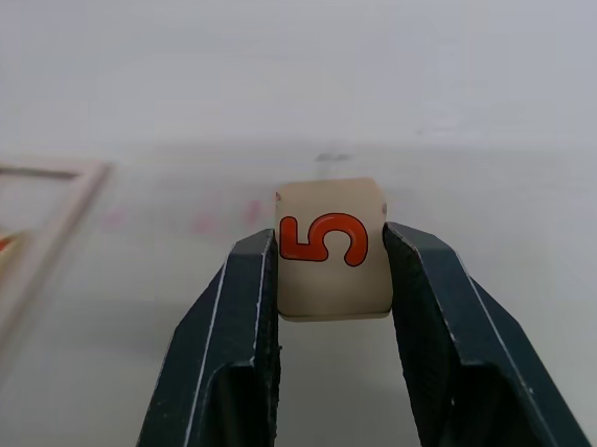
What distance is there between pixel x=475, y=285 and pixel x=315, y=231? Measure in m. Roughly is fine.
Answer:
0.04
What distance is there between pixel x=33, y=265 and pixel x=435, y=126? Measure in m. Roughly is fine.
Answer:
0.15
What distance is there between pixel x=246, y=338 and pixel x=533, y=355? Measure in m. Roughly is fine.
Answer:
0.04
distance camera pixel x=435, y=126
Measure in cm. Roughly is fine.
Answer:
15
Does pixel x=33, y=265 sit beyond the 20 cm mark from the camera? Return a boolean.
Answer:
false
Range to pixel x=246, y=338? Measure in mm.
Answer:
62
